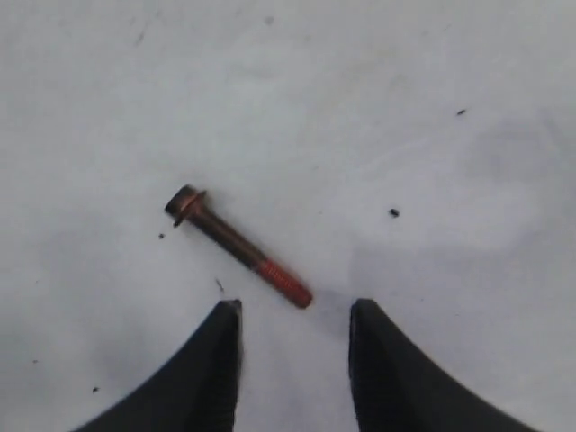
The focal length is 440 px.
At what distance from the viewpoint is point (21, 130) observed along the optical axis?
202 millimetres

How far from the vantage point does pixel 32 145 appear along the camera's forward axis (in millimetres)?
203

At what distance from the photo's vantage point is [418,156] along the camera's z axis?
19.2 centimetres

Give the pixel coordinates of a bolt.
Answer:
(238, 245)

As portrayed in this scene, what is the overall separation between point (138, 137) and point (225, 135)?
0.130 ft

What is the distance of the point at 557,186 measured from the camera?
19.0cm

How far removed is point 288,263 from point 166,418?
0.138 metres

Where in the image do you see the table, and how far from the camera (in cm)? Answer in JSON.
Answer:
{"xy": [405, 109], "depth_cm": 18.8}

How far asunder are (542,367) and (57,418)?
24.4 centimetres

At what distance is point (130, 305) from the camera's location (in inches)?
8.56

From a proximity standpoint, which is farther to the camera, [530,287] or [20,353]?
[20,353]

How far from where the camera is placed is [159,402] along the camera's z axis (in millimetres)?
74

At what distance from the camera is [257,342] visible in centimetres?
21.4

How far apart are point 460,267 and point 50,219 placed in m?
0.192

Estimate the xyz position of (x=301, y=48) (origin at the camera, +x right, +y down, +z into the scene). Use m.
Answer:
(0.005, -0.063, 0.185)

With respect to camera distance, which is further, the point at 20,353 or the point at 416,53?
the point at 20,353

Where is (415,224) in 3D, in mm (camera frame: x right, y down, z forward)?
(56, 12, 198)

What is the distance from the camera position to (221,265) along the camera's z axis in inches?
8.23
